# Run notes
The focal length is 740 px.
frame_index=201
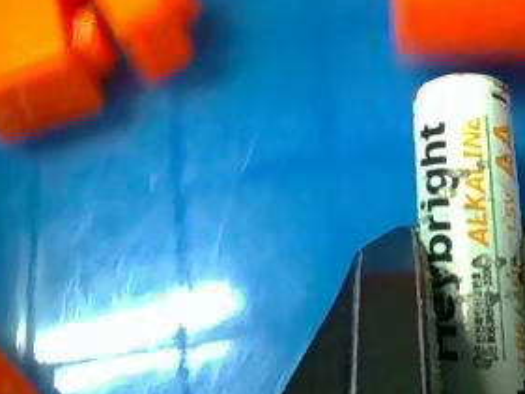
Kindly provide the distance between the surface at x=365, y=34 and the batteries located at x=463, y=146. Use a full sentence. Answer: The distance from the surface at x=365, y=34 to the batteries located at x=463, y=146 is 0.039 metres.
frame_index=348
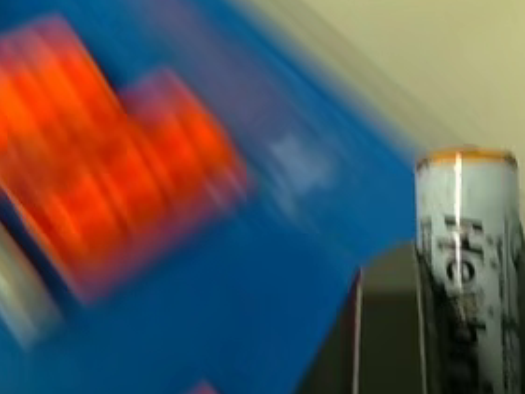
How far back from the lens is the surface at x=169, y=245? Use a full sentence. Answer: Looking through the camera, the surface at x=169, y=245 is about 0.225 metres away.
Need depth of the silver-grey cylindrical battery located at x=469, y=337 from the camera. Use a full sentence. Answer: In camera coordinates, the silver-grey cylindrical battery located at x=469, y=337 has a depth of 0.084 metres.
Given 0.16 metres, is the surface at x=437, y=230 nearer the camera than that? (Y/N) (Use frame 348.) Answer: Y
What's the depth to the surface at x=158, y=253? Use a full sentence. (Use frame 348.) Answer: The z-distance from the camera to the surface at x=158, y=253 is 0.223 metres.
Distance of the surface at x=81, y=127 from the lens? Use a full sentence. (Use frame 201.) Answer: The distance between the lens and the surface at x=81, y=127 is 0.131 metres.
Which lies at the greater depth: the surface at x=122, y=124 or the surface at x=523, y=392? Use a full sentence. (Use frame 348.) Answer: Depth comparison of the surface at x=122, y=124 and the surface at x=523, y=392: the farther is the surface at x=122, y=124.
